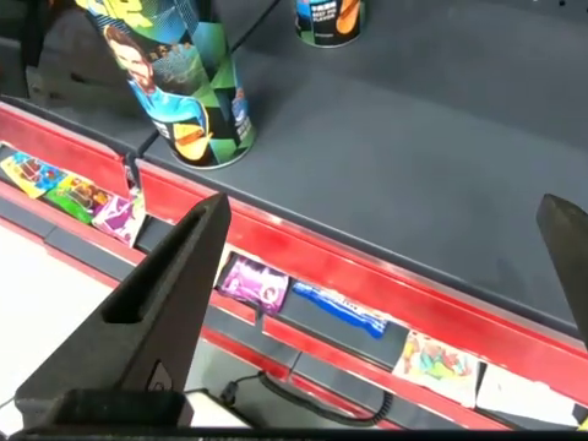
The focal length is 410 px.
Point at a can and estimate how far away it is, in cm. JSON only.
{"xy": [163, 34], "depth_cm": 20.2}
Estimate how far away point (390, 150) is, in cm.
30.7
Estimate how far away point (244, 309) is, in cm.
68.8
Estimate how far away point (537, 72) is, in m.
0.346
